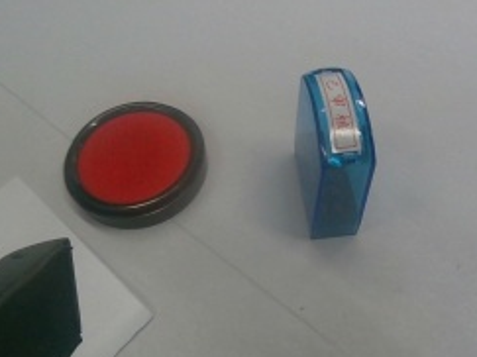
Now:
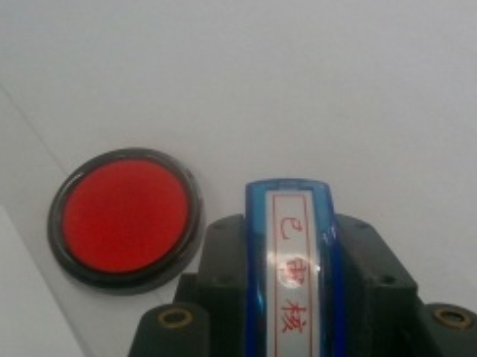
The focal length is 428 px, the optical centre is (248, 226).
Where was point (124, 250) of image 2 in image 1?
[139, 184]
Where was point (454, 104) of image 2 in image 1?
[408, 27]
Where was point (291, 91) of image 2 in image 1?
[262, 40]
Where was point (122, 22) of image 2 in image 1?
[99, 11]
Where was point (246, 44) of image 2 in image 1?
[214, 10]
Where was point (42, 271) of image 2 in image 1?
[65, 222]
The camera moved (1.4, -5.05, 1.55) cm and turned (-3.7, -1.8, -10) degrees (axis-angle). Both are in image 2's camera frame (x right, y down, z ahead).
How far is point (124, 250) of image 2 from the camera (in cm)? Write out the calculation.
In image 1: (139, 184)
Lens distortion: small
With the camera's turn undone = (139, 184) rotated by (3.7, 1.8, 10) degrees = (164, 139)
Disparity in y = 139 - 250 = -111 px
Pixels from centre = 139 - 226 = -87 px
Depth = (focal length * move down - pixels from centre * move ahead) / disparity = (428 * (-5.05) - (-87) * 1.55) / (-111) = (-2161.4 - (-134.85)) / (-111) = -2026.55 / (-111) = 18.3 cm
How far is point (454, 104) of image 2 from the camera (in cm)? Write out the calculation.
In image 1: (408, 27)
Lens distortion: small
With the camera's turn undone = (408, 27) rotated by (3.7, 1.8, 10) degrees = (465, 23)
Disparity in y = 23 - 104 = -81 px
Pixels from centre = 23 - 226 = -203 px
Depth = (focal length * move down - pixels from centre * move ahead) / disparity = (428 * (-5.05) - (-203) * 1.55) / (-81) = (-2161.4 - (-314.65)) / (-81) = -1846.75 / (-81) = 22.8 cm
